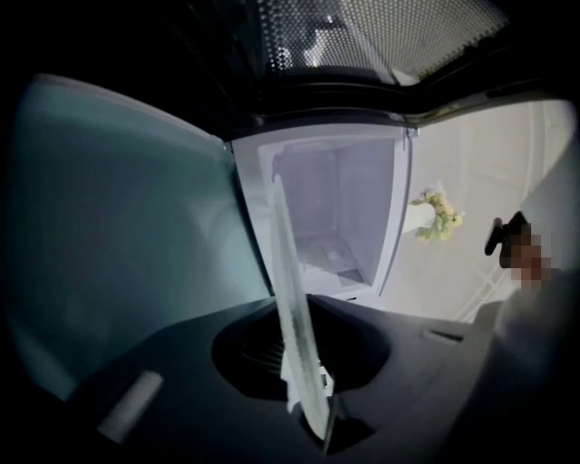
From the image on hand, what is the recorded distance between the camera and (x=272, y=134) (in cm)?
12.9

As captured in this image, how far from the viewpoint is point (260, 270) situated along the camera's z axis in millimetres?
237

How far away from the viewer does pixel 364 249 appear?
0.916 ft

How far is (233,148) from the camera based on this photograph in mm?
135

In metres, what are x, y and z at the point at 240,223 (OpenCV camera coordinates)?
(-0.070, -0.007, 0.177)

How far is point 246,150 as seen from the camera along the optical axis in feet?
0.452

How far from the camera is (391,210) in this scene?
0.178 meters

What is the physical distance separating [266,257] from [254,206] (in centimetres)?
8.5

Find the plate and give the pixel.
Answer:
(287, 289)

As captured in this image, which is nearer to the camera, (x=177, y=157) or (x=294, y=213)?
(x=177, y=157)

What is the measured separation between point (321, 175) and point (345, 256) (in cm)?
24.3

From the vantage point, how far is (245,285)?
0.547ft

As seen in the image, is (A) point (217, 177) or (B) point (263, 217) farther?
(B) point (263, 217)

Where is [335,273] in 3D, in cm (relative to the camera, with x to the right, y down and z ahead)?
(10.3, 10.7, 31.3)

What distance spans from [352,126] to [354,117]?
2.6 cm

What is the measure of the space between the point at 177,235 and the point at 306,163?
14.72 inches

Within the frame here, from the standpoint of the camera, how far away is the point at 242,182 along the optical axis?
0.510ft

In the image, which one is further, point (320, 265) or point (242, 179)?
point (320, 265)
